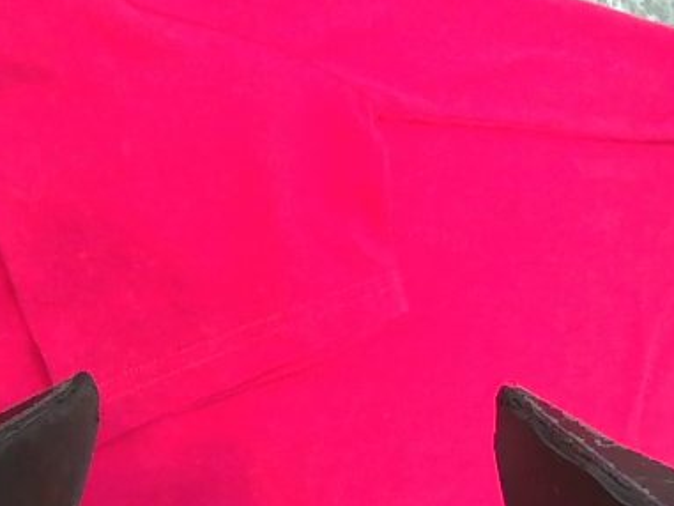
**How far apart are the jaw tips and the t-shirt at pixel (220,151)?
(1) 3 in
(2) 7 in
(3) 1 in
(4) 2 in**
2

